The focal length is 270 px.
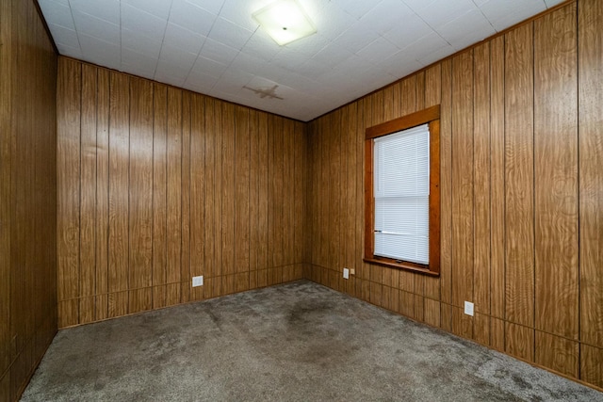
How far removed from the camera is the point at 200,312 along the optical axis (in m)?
3.08

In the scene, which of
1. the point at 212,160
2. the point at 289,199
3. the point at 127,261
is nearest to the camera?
the point at 127,261

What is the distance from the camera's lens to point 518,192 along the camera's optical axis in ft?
7.23

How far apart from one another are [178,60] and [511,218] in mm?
3485

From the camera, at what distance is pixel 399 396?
1725mm

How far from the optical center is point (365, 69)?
2.91 m

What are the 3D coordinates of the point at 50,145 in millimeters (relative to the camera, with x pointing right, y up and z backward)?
(-2301, 509, -2434)

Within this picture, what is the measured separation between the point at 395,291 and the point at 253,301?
1.77m

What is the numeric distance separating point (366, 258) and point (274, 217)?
1578 millimetres

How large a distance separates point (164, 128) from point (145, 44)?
996 mm

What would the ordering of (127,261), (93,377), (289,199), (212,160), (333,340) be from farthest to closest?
1. (289,199)
2. (212,160)
3. (127,261)
4. (333,340)
5. (93,377)

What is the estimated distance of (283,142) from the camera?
4.37 meters

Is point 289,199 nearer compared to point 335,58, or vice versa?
point 335,58

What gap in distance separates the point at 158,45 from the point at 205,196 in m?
1.77

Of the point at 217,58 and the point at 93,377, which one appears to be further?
the point at 217,58

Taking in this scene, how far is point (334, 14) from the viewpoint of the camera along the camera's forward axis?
2092 mm

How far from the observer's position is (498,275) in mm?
2307

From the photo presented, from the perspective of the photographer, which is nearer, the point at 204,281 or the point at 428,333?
the point at 428,333

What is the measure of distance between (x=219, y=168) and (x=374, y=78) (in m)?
2.31

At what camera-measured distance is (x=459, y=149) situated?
2.60 meters

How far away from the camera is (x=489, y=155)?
7.84 feet

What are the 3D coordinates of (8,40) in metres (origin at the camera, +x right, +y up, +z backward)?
(-1.73, 0.95, -1.58)

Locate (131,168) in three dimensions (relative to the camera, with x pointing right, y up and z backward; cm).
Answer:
(-195, 37, -304)
